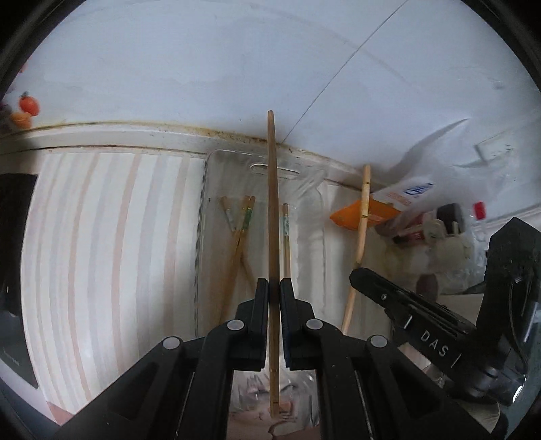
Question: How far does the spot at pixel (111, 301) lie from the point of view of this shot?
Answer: Relative to the camera, the spot at pixel (111, 301) sits at a depth of 20 cm.

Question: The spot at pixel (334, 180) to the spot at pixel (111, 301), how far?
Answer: A straight line from the spot at pixel (334, 180) to the spot at pixel (111, 301) would be 41 cm long.

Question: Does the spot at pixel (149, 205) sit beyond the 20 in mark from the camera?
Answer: no

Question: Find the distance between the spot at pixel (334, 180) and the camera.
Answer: The depth of the spot at pixel (334, 180) is 36 cm.

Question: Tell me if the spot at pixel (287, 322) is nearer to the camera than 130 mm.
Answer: yes

